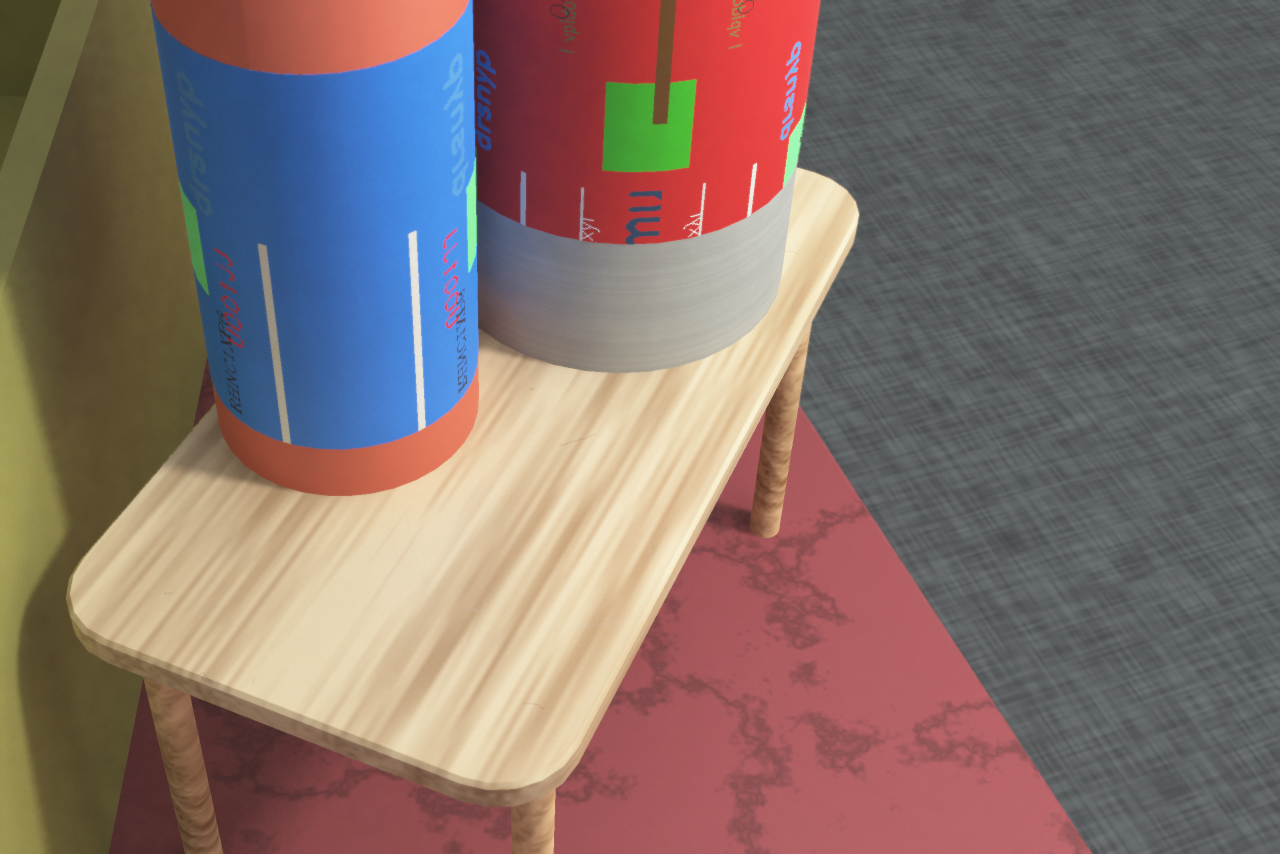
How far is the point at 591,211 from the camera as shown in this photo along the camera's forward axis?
39.9cm

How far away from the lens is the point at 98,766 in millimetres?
459

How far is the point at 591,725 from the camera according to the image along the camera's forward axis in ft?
1.19

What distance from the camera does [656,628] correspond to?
534 mm

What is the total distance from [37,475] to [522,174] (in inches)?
5.01

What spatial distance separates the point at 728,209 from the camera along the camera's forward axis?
0.41 m

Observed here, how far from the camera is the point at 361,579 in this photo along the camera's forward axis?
38.3cm

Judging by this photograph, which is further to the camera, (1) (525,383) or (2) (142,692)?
(2) (142,692)

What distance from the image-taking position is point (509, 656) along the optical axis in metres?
0.37

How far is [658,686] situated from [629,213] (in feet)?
0.56

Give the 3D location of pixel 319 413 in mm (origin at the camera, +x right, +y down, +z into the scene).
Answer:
(-68, -3, 382)

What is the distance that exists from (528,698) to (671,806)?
0.14 meters

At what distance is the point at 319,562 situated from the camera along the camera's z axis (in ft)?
1.27

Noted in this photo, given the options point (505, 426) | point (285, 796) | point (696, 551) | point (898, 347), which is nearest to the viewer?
point (505, 426)

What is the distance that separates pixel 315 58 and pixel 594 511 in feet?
0.41

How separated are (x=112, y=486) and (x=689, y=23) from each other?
207 millimetres

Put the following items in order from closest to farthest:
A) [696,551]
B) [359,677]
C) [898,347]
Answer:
[359,677]
[696,551]
[898,347]

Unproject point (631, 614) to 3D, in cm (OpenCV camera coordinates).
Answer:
(-0.2, 4.0, 38.0)

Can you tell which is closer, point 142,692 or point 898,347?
point 142,692

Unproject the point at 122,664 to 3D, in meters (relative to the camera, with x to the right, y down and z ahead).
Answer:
(-0.107, 0.049, 0.371)

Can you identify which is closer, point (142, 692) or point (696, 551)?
point (142, 692)

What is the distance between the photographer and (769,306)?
0.45m

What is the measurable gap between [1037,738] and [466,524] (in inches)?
40.09
